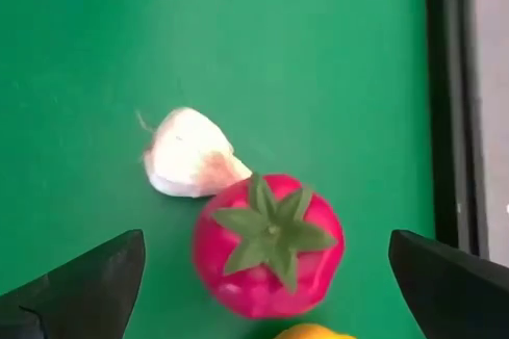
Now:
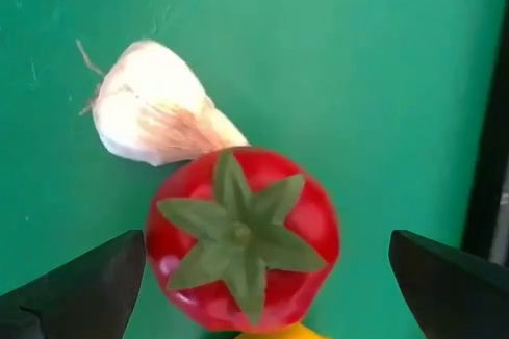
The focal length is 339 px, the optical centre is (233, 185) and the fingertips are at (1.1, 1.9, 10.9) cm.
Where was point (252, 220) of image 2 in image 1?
[279, 221]
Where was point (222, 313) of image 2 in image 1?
[264, 294]
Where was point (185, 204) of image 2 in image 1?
[230, 212]
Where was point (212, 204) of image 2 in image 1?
[250, 211]
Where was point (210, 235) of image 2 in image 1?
[252, 233]
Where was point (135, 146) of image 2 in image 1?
[183, 180]
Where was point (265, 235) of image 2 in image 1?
[290, 230]
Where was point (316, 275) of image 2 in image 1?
[331, 252]
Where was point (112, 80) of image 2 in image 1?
[166, 133]
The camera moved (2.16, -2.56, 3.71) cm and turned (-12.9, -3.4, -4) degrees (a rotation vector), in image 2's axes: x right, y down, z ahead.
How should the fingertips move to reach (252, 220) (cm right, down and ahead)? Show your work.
Match in image 1: (279, 221)
Lens distortion: small
Corrected for the turn = (279, 221) rotated by (12.9, 3.4, 4) degrees = (300, 148)
Parallax in y = 148 - 220 = -72 px
Pixels from centre = 148 - 185 = -37 px
Depth = (focal length * move down - pixels from centre * move ahead) / parallax = (339 * (-2.56) - (-37) * 3.71) / (-72) = (-867.84 - (-137.27)) / (-72) = -730.57 / (-72) = 10.1 cm
Right of the camera = (x - centre x) * depth / focal length = (252 - 233) * 10.1 / 339 = 0.6 cm
Down from the camera = (y - centre y) * depth / focal length = (220 - 185) * 10.1 / 339 = 1.0 cm
Offset = (right, down, depth) - fingertips = (0.6, 1.0, 10.1) - (1.1, 1.9, 10.9) = (-0.5, -0.9, -0.8) cm
Between the fingers? yes
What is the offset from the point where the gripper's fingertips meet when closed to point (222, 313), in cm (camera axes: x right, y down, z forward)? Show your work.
Match in image 1: (264, 294)
Lens distortion: small
Corrected for the turn = (264, 294) rotated by (12.9, 3.4, 4) degrees = (278, 217)
Parallax in y = 217 - 313 = -96 px
Pixels from centre = 217 - 185 = 32 px
Depth = (focal length * move down - pixels from centre * move ahead) / parallax = (339 * (-2.56) - 32 * 3.71) / (-96) = (-867.84 - 118.72) / (-96) = -986.56 / (-96) = 10.3 cm
Right of the camera = (x - centre x) * depth / focal length = (222 - 233) * 10.3 / 339 = -0.3 cm
Down from the camera = (y - centre y) * depth / focal length = (313 - 185) * 10.3 / 339 = 3.9 cm
Offset = (right, down, depth) - fingertips = (-0.3, 3.9, 10.3) - (1.1, 1.9, 10.9) = (-1.4, 2.0, -0.6) cm
Between the fingers? maybe
